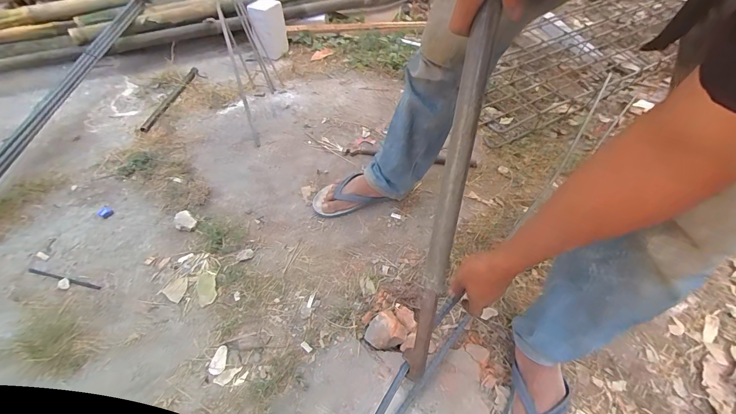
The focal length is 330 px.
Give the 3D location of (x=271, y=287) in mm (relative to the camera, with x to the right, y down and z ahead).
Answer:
(-210, 177, 728)

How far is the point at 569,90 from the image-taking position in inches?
50.53

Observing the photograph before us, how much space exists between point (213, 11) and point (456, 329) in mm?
1510

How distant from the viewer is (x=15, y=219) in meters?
0.826

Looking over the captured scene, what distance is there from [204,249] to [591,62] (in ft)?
5.183

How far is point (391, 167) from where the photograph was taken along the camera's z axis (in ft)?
2.512

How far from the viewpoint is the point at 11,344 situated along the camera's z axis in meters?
0.632

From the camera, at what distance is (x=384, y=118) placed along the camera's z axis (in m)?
1.129

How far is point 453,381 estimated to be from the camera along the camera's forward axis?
0.615 meters

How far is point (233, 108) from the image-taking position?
1.159m

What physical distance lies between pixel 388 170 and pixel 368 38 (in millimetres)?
919

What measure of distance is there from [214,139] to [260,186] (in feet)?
0.893

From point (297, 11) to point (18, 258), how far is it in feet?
4.254

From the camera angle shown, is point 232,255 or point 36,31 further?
point 36,31

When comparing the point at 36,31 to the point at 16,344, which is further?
the point at 36,31

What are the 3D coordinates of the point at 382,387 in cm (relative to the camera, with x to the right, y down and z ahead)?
(2.6, 32.7, 60.5)

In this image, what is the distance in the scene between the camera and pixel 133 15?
1.224 m

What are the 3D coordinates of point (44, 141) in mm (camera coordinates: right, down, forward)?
(-924, -186, 951)

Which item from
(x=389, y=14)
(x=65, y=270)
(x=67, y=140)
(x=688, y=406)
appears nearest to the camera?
(x=688, y=406)

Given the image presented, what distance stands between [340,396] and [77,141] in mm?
1080

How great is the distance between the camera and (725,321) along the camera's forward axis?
0.729 metres

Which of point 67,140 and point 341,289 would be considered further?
point 67,140

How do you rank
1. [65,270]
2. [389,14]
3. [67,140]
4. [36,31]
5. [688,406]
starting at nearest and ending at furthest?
[688,406] < [65,270] < [67,140] < [36,31] < [389,14]
